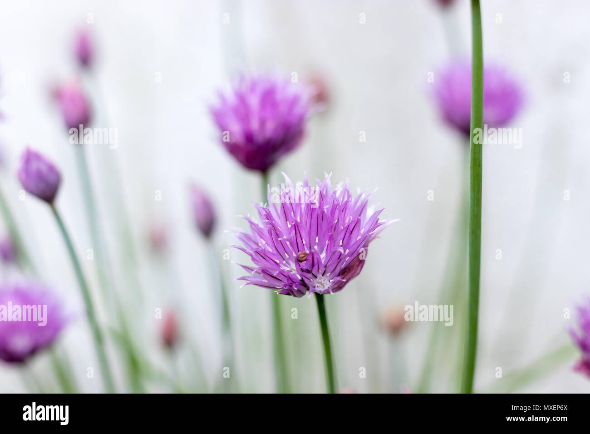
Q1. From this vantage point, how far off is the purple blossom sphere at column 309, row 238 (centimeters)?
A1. 13.9 cm

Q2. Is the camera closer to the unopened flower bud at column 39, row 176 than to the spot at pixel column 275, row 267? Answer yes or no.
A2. No

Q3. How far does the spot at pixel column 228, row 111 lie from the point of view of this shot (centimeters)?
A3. 16.6 cm

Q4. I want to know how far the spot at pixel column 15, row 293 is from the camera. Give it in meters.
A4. 0.189 m

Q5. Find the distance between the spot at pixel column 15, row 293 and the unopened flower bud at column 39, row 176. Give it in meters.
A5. 0.046 m

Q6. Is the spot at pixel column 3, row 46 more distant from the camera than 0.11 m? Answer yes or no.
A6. Yes

